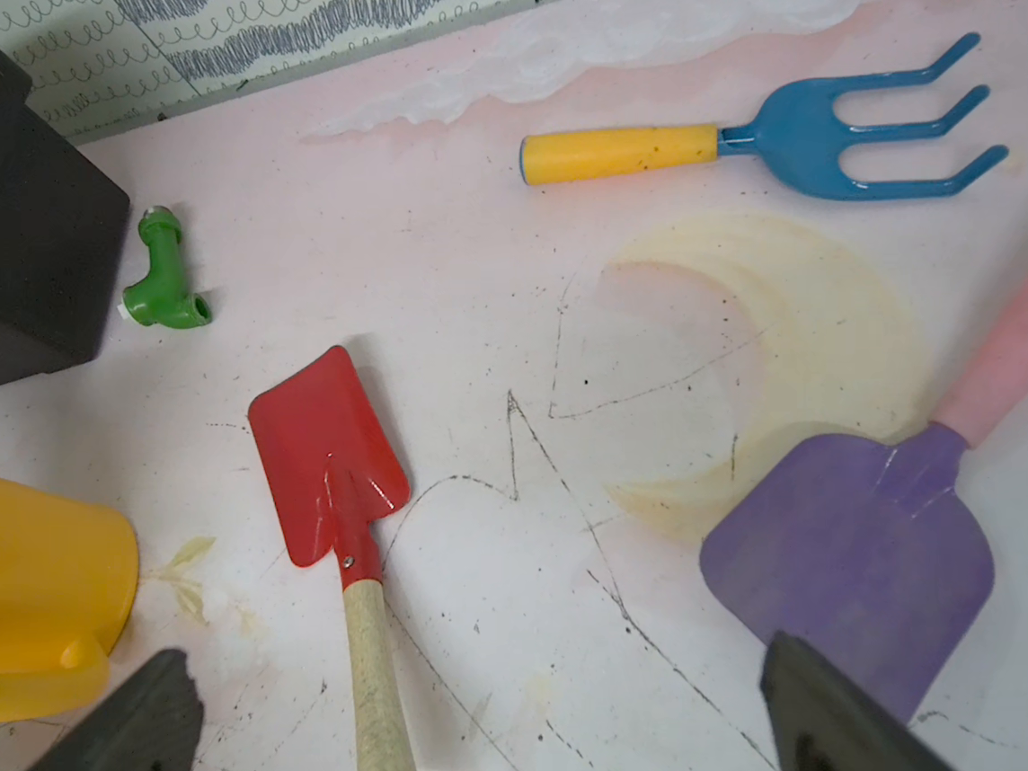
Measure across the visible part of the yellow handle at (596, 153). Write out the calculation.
Actual size ≈ 10.0 cm
Endpoints: (520, 162), (717, 140)
Size in the image = √((717 - 520)² + (162 - 140)²) = 198 px
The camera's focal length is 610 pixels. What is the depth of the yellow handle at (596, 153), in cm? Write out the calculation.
Distance from the camera = focal length × actual size / size in the image = 610 × 10.0 / 198 = 30.8 cm
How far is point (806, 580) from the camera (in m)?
0.216
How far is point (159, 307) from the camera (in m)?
0.389
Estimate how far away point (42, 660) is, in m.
0.279
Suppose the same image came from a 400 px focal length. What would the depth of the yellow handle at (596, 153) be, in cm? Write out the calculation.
Distance from the camera = focal length × actual size / size in the image = 400 × 10.0 / 198 = 20.2 cm
